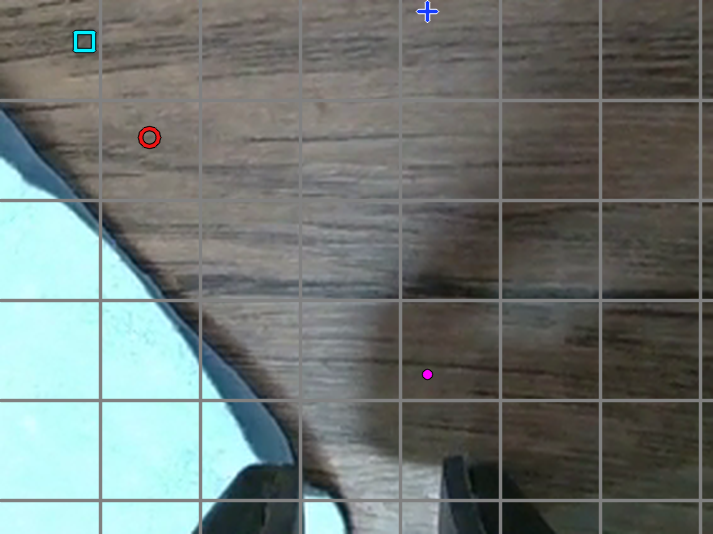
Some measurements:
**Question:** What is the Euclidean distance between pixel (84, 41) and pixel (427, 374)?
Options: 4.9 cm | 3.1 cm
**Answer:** 4.9 cm

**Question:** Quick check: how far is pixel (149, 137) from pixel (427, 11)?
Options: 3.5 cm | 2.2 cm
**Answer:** 3.5 cm

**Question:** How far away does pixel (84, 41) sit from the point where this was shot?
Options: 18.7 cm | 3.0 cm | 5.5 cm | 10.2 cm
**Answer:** 10.2 cm

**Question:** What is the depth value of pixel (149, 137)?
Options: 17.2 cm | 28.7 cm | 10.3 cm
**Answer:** 10.3 cm

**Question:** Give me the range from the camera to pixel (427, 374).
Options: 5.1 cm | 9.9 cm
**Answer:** 9.9 cm

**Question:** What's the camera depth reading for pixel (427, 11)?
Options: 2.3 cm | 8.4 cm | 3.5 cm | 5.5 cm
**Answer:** 8.4 cm

